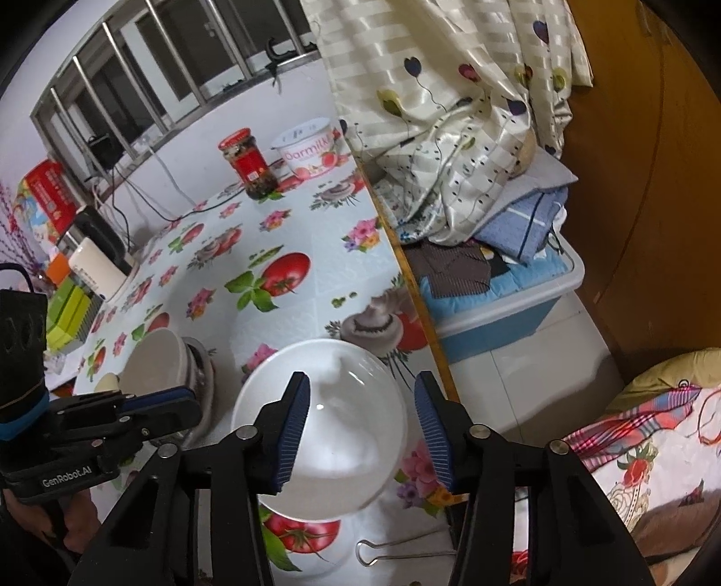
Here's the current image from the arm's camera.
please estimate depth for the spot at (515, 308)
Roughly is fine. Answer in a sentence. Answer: From the viewpoint of this photo, the spot at (515, 308) is 57 cm away.
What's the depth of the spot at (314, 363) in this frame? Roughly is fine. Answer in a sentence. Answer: Seen from the camera, the spot at (314, 363) lies at a depth of 18 cm.
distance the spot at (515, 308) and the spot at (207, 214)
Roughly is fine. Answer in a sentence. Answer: The segment joining the spot at (515, 308) and the spot at (207, 214) has a length of 73 cm.
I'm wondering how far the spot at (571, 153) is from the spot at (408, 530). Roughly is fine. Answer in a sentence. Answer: Between the spot at (408, 530) and the spot at (571, 153), the distance is 94 cm.
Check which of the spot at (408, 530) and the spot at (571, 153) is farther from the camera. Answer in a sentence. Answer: Of the spot at (408, 530) and the spot at (571, 153), the one with the larger depth is the spot at (571, 153).
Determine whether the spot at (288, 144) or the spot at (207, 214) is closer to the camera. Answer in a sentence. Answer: Looking at the spot at (288, 144) and the spot at (207, 214), the camera sits closer to the spot at (288, 144).
